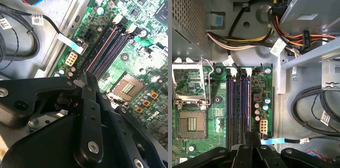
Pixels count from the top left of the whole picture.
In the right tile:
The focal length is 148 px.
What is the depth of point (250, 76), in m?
0.202
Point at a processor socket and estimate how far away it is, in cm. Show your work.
Pixel: (191, 124)
Edges: (178, 124), (205, 124)
Apparent size = 205 − 178 = 27 px
Physical size ≈ 4.0 cm
Depth = focal length × physical size ÷ apparent size = 148 × 4.0 ÷ 27 = 21.9 cm
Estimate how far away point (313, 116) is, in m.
0.234
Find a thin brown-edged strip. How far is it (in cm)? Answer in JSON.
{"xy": [248, 104], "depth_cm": 20.6}
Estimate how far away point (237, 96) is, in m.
0.214
